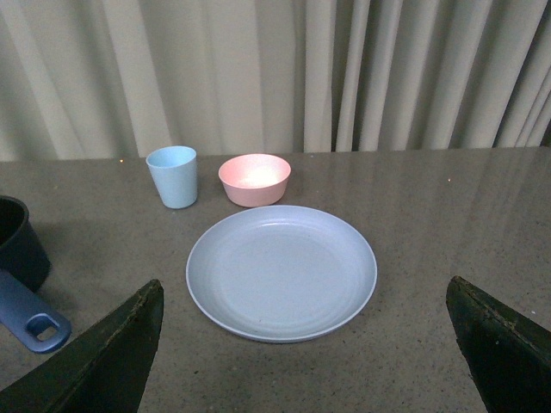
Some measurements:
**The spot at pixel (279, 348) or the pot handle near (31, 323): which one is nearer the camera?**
Closer: the pot handle near (31, 323)

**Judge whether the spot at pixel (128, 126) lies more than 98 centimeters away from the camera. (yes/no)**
no

